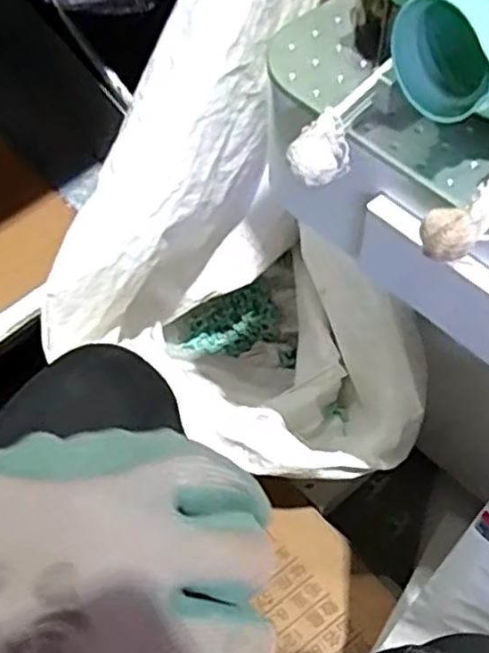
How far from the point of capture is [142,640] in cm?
18.0

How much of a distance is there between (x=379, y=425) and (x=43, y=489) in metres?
0.756

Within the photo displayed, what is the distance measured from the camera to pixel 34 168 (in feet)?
3.509

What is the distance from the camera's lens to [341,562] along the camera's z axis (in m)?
0.893

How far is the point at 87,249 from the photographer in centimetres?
82.1

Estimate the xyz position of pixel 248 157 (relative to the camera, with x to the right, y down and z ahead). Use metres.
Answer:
(0.008, -0.201, 0.935)

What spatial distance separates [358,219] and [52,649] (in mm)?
440

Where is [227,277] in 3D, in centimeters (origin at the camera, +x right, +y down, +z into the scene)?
(-2.3, -6.7, 111.5)

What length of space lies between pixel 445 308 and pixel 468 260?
0.164 ft

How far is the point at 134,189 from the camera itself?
2.729ft

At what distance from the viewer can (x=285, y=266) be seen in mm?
1280

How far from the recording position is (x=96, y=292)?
83.6cm

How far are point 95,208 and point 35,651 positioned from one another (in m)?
0.697

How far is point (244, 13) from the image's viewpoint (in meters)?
0.810

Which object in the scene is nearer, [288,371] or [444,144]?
[444,144]

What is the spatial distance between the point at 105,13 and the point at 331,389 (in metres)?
0.543

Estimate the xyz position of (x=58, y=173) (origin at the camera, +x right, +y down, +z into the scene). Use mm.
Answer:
(-258, -203, 1075)

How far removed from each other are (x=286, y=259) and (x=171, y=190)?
1.569 ft

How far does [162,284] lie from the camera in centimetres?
106.1
